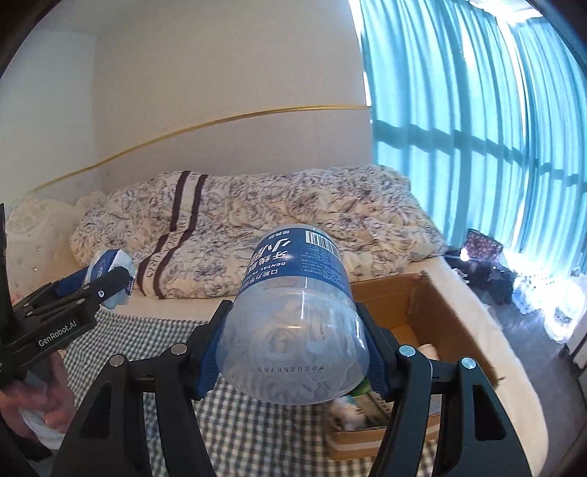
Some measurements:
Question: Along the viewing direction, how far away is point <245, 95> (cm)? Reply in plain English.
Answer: Around 105.5 cm.

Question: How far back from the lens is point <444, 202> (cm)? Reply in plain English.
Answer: 131.7 cm from the camera.

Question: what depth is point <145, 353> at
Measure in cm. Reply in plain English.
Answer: Roughly 44.1 cm.

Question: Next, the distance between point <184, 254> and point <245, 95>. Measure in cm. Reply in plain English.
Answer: Somewhere around 94.6 cm.

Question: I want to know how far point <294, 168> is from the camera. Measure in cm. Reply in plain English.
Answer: Close to 123.3 cm.

